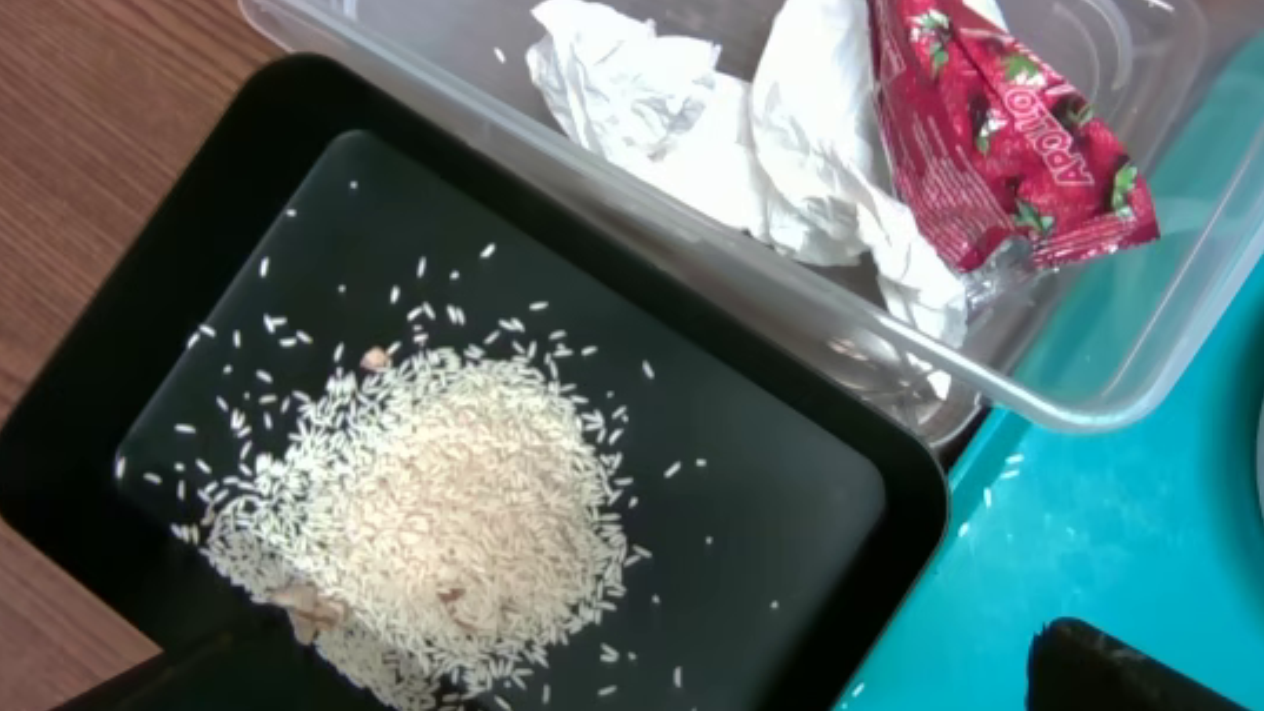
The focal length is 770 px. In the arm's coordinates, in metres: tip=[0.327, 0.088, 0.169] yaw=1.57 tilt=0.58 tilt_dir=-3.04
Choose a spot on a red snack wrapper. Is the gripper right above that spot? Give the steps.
Red snack wrapper: pixel (1013, 168)
Where the gripper would land: (699, 537)
Error right in the image ~ 0.088 m
Error up in the image ~ 0.106 m
Image right, in the arm's axes = (cos(yaw), sin(yaw)) = (cos(1.57), sin(1.57)) = (0.001, 1.000)
Image up, in the arm's axes = (-sin(yaw), cos(yaw)) = (-1.000, 0.001)
Move = error right * image right + error up * image up = 0.088 * (0.001, 1.000) + 0.106 * (-1.000, 0.001) = (-0.106, 0.088) m
Goal = tip + move = (0.327, 0.088) + (-0.106, 0.088) = (0.221, 0.176) m
Length of the move = sqrt((-0.106)**2 + 0.088**2) = 0.138 m
Lined up (within 0.02 m)? 0.138 >= 0.02, so no
